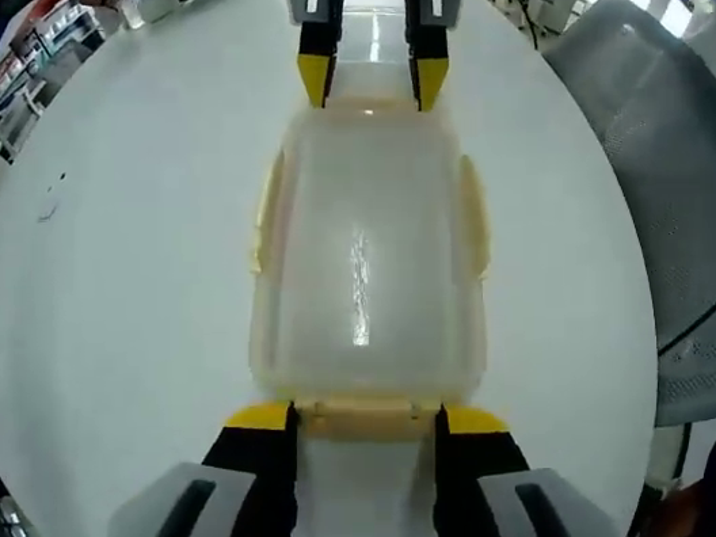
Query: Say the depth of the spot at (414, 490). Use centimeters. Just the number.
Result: 10.7
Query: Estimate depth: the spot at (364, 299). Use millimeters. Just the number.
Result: 139
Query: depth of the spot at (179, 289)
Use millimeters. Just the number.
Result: 145
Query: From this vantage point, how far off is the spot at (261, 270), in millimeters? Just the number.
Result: 145
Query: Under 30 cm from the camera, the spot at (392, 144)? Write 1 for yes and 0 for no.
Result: 1
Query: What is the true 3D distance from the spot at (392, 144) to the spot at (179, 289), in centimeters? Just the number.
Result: 15.9
